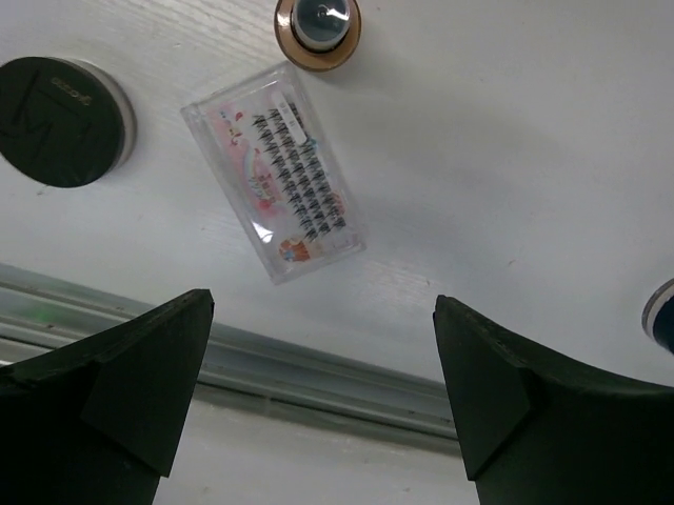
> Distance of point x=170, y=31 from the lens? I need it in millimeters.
It's about 212 millimeters away.
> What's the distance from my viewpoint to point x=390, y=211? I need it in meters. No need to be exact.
It's roughly 0.26 meters from the lens.
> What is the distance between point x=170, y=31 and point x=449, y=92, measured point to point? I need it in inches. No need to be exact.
6 inches or so.
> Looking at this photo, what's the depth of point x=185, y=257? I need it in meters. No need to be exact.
Maybe 0.26 meters.
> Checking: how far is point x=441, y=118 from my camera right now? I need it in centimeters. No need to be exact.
Around 24 centimeters.
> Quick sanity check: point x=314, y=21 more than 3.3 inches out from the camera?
yes
